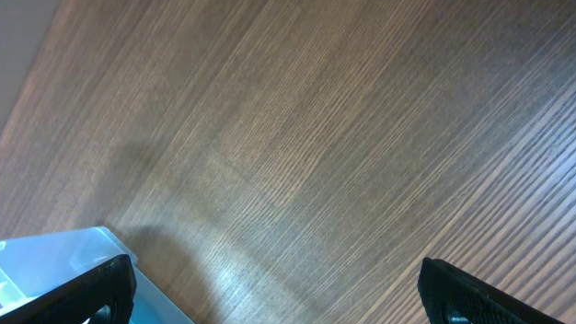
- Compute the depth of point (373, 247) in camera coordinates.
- 272 mm
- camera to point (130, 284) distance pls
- 92 mm
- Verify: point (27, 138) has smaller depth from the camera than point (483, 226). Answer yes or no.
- no
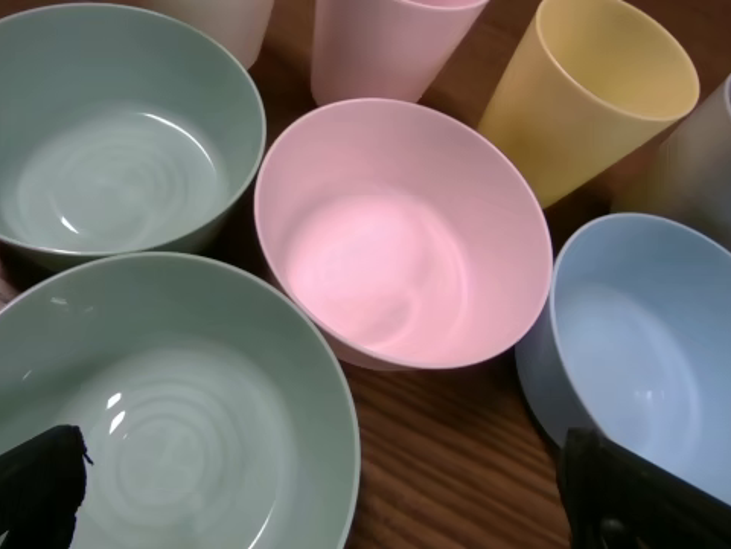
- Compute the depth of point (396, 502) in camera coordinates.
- 190 mm
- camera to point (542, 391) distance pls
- 203 mm
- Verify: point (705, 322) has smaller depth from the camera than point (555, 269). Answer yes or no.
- no
